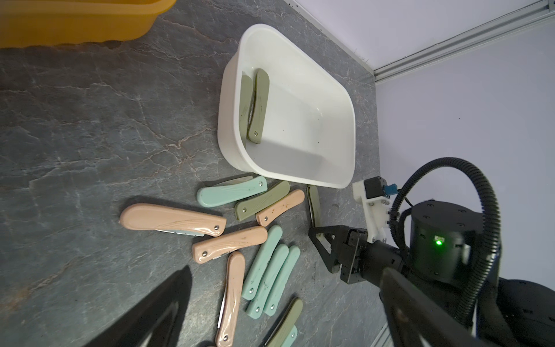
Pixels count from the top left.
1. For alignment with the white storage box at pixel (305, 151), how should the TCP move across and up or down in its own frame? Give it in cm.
The in-plane displacement from the gripper axis to the white storage box at pixel (305, 151) amounts to 4.7 cm to the right and 4.3 cm down.
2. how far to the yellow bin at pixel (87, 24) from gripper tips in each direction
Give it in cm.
The yellow bin is 13.2 cm to the left, 11.2 cm up and 10.0 cm forward.
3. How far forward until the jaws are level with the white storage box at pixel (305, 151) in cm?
Around 27.2 cm to go.
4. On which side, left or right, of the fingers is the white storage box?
Right.
